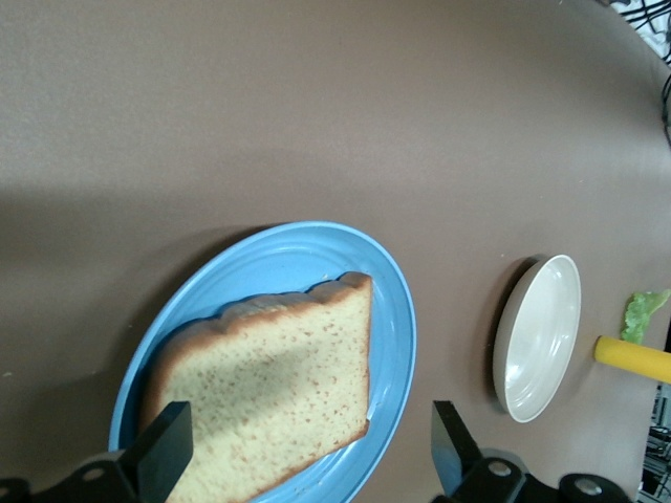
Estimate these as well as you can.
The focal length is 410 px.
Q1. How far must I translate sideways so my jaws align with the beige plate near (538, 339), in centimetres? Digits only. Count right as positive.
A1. 26.0

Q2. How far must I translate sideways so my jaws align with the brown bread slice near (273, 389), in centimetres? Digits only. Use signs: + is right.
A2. -2.5

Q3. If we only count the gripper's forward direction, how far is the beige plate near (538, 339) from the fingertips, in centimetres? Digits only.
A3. 33.8

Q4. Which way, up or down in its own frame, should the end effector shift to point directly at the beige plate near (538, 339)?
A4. down

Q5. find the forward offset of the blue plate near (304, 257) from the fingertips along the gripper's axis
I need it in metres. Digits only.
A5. 0.079

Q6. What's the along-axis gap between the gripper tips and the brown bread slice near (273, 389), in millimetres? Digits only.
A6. 54

